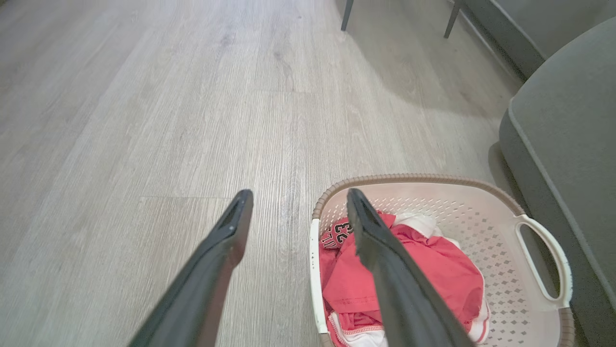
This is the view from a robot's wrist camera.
Pick the farther one: pixel (438, 273) or pixel (511, 28).
A: pixel (511, 28) B: pixel (438, 273)
-> A: pixel (511, 28)
Find the distance between pixel (95, 81) and the camera.
A: 89 centimetres B: 132 centimetres C: 41 centimetres D: 60 centimetres
-> D: 60 centimetres
depth from camera for pixel (413, 234)
A: 72 centimetres B: 256 centimetres C: 38 centimetres D: 136 centimetres
-> C: 38 centimetres
Please compare pixel (318, 147) and pixel (364, 281) and say which is nearer to the camera.
A: pixel (318, 147) B: pixel (364, 281)
-> B: pixel (364, 281)
please estimate depth for pixel (390, 177)
A: 164 centimetres B: 34 centimetres C: 97 centimetres D: 57 centimetres
-> B: 34 centimetres
How far are pixel (364, 281) and pixel (95, 81) from each other?
A: 80 centimetres B: 132 centimetres
-> A: 80 centimetres
What distance is there between pixel (390, 177) and pixel (511, 28)?
A: 27 centimetres B: 80 centimetres C: 39 centimetres D: 56 centimetres
-> B: 80 centimetres
